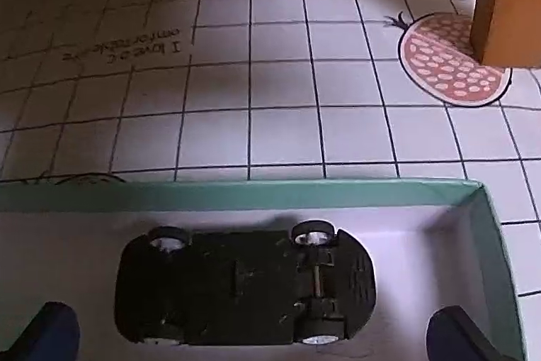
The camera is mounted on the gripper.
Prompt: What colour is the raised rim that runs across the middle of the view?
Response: Green

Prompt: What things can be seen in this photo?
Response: An upside-down toy car in a shallow box, a checked cloth with a fruit print, an orange-brown block-like object and dark gripper tips.

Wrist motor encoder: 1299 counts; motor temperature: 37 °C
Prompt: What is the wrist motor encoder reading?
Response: 1299 counts

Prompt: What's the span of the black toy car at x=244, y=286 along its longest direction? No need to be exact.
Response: ~73 mm

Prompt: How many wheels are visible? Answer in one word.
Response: Four

